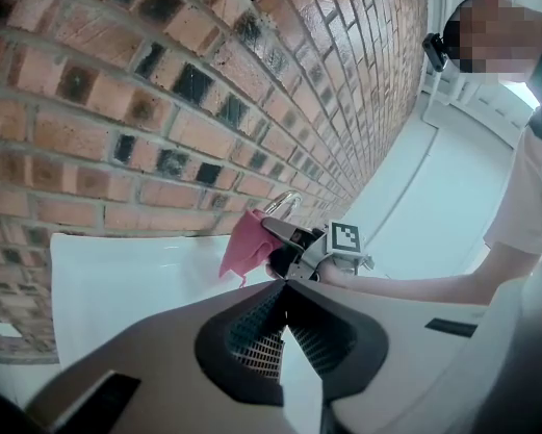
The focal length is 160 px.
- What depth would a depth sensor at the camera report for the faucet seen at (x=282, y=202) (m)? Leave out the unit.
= 0.35
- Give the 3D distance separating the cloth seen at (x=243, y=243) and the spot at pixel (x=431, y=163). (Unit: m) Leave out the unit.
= 1.89
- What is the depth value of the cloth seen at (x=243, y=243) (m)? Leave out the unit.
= 0.32
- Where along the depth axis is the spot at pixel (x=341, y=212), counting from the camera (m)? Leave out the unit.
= 1.42
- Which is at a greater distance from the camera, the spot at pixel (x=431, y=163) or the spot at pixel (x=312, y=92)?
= spot at pixel (x=431, y=163)
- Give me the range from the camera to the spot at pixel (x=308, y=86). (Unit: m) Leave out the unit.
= 0.27
